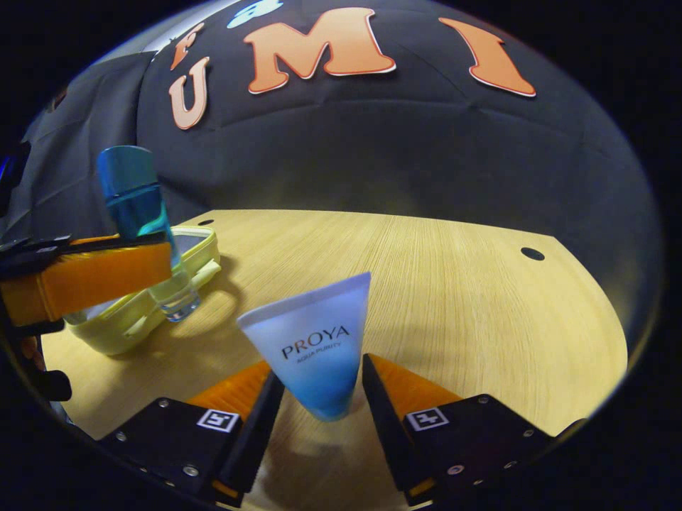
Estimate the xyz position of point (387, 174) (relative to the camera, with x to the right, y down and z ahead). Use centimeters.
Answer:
(10.4, -19.9, 46.6)

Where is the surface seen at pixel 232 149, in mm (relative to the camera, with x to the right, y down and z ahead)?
(-301, -350, 534)

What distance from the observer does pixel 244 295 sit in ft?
0.930

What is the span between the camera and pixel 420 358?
18.3cm

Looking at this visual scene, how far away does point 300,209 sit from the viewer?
611mm

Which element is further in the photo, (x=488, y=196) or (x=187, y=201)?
(x=187, y=201)

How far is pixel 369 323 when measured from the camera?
0.230 metres

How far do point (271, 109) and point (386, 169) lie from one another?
0.323 meters

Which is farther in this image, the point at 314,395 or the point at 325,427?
the point at 325,427

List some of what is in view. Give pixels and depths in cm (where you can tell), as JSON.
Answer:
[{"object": "open yellow case", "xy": [147, 328], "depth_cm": 17.2}, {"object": "white-to-blue tube", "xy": [317, 350], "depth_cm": 9.2}, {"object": "wooden table", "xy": [467, 298], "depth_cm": 25.2}, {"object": "bottle", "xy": [141, 212]}]

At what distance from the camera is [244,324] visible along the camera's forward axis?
8.0 centimetres

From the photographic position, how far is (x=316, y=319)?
88 millimetres

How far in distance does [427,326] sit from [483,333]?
0.220 ft

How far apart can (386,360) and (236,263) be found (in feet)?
1.050

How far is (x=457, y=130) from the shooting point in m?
0.338

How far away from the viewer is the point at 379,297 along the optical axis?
26.9cm

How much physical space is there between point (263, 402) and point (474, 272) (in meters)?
0.327

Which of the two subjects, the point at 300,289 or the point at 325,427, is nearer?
the point at 325,427
